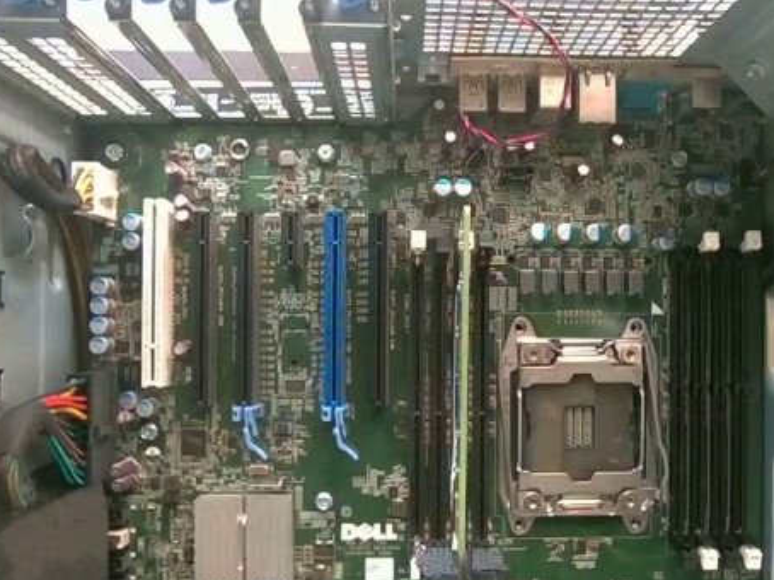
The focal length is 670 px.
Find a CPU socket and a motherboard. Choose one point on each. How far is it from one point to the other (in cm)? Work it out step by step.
CPU socket: pixel (573, 393), depth: about 31.9 cm
Motherboard: pixel (391, 342), depth: about 31.8 cm
Difference across the image: about 9.0 cm
Depth difference = 31.9 - 31.8 = 0.1 cm
Total distance = sqrt(difference across the image^2 + depth difference^2) = sqrt(9.0^2 + 0.1^2) = 9.0 cm
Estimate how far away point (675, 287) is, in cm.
32.3
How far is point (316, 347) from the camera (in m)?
0.32
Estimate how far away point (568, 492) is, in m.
0.32
